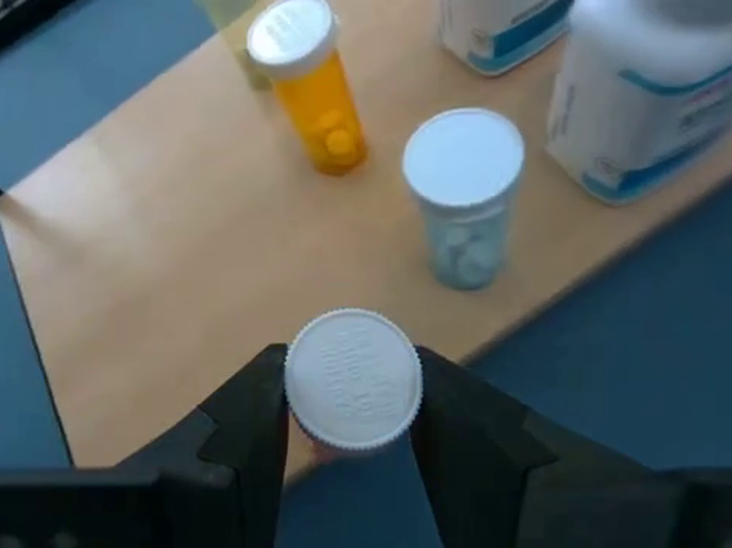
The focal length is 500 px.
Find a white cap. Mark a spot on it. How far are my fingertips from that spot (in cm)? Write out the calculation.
Where the fingertips would meet: at (349, 366), depth ~ 11.0 cm
White cap: at (351, 358), depth ~ 9.1 cm
Forward = object depth - fingertip depth = 9.1 - 11.0 = -1.9 cm
Right of the fingertips ~ -0.1 cm
Down from the fingertips ~ -0.5 cm
Total distance = sqrt(forward**2 + right**2 + down**2) = sqrt((-1.9)**2 + (-0.1)**2 + (-0.5)**2) = 2.0 cm
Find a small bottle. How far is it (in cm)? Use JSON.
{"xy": [668, 63], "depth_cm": 10.4}
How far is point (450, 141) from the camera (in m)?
0.118
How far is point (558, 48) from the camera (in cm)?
18.3
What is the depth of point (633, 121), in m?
0.119
